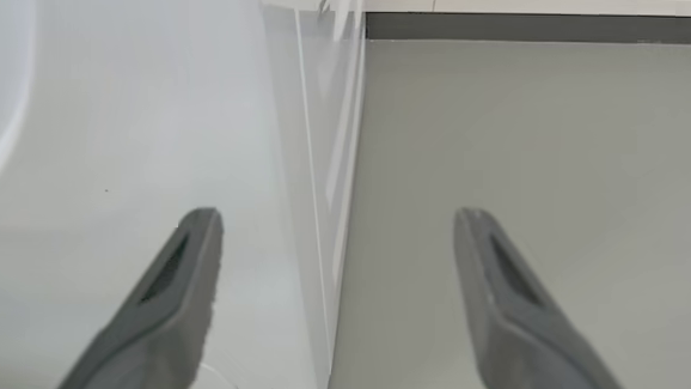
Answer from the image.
<question>camera to the dark skirting @ (618, 25) distance pls</question>
<answer>From the viewpoint of this photo, the dark skirting @ (618, 25) is 32.0 inches away.</answer>
<question>14 inches: is the machine @ (105, 66) farther than that from the camera? Return a boolean.</question>
<answer>false</answer>
<question>Does pixel (635, 64) sit beyond the 80 inches mark from the camera? Return a boolean.</question>
<answer>false</answer>
<question>What's the depth of pixel (378, 269) in this frame?</question>
<answer>Along the camera's viewing axis, pixel (378, 269) is 23.3 inches out.</answer>
<question>Please report the distance between the lens and pixel (228, 52).</question>
<answer>Pixel (228, 52) sits 8.0 inches from the camera.</answer>
<question>Find the distance between pixel (289, 116) and the camera.</question>
<answer>The estimated depth of pixel (289, 116) from the camera is 9.7 inches.</answer>
<question>Range to pixel (62, 145)?</question>
<answer>The distance from the camera to pixel (62, 145) is 9.6 inches.</answer>
